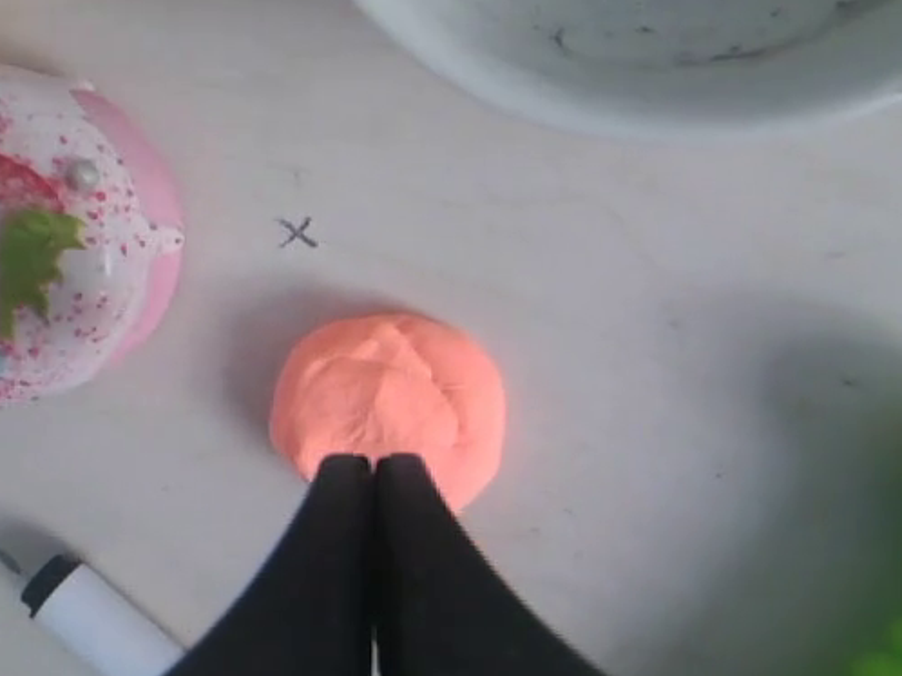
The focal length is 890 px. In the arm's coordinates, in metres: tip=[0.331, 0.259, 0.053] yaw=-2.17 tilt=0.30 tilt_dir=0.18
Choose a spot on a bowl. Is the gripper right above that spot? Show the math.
Bowl: pixel (618, 4)
Spot straight below the gripper: (426, 411)
Error right in the picture ≈ 0.032 m
Error up in the picture ≈ 0.077 m
Picture right, in the arm's axes = (cos(yaw), sin(yaw)) = (cos(-2.17), sin(-2.17)) = (-0.564, -0.826)
Picture up, in the arm's axes = (-sin(yaw), cos(yaw)) = (0.826, -0.564)
Move = error right × picture right + error up × picture up = 0.032 × (-0.564, -0.826) + 0.077 × (0.826, -0.564) = (0.046, -0.070) m
Goal = tip + move = (0.331, 0.259) + (0.046, -0.070) = (0.377, 0.189) m
Length of the move = √(0.046² + (-0.070)²) = 0.084 m
Lined up (within 0.02 m)? 0.084 ≥ 0.02, so no
